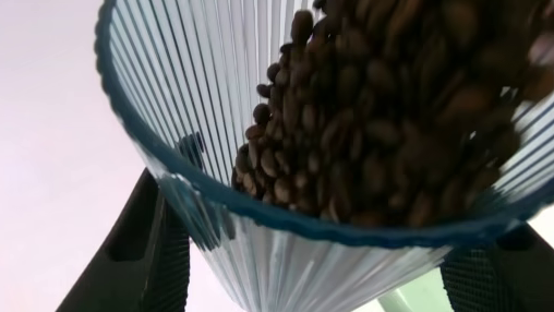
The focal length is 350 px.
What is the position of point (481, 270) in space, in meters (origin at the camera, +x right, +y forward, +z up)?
(0.047, 0.079, -0.026)

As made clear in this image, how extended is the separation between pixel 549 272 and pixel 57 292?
49.6 centimetres

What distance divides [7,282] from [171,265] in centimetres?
43.2

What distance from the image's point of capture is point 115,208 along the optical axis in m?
0.403

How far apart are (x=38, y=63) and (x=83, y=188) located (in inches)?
5.29

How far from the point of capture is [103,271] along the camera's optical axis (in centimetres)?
7.2

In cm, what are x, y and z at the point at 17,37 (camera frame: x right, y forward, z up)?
(-22.1, 29.9, 10.1)

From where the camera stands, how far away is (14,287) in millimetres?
397

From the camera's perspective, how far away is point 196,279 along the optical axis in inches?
19.87

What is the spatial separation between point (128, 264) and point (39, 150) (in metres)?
0.340

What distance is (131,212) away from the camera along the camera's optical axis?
8.6 cm

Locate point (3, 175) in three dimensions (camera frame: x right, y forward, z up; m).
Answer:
(-0.270, 0.344, -0.019)

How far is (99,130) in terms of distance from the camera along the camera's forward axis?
35.9cm

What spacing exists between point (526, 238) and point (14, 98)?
386 millimetres

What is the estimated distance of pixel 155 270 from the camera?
0.242 ft

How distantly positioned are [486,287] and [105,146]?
0.371 metres

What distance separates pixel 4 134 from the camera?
0.328 metres

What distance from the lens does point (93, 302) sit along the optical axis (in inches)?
2.64
